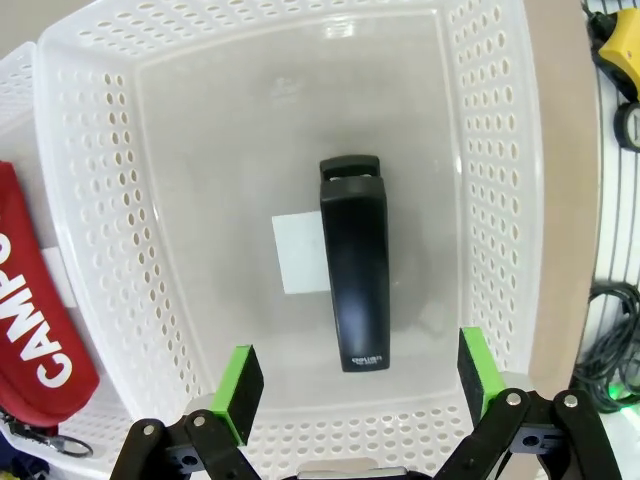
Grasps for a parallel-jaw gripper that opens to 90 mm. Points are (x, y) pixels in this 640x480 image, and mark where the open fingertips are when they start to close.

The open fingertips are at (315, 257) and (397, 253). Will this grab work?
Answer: Yes

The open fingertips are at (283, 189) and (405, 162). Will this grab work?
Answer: No

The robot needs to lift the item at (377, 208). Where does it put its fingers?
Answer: [[311, 275], [404, 266]]

